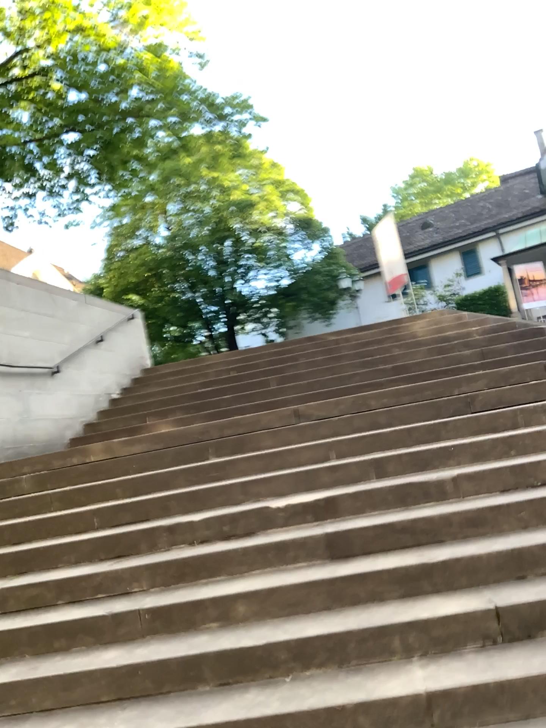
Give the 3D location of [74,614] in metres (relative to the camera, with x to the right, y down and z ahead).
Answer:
(-0.99, 1.29, 3.05)

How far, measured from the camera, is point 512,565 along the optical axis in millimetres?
2809

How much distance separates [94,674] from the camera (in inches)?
106

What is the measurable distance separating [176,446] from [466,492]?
7.63ft

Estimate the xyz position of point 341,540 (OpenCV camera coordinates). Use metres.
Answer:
(0.38, 0.99, 3.29)

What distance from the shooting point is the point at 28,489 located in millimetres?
4547

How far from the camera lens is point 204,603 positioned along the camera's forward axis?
119 inches

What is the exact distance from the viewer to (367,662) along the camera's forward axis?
2459 millimetres

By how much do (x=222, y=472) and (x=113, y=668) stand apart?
5.67 feet

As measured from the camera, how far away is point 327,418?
4.78m

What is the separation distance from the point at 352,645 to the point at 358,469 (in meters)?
1.54

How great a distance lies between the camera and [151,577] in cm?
327

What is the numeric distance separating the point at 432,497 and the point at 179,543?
58.8 inches

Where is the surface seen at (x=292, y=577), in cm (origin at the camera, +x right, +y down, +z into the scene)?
(11, 111, 306)

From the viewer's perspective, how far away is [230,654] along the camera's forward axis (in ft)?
8.67

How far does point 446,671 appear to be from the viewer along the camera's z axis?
231 centimetres
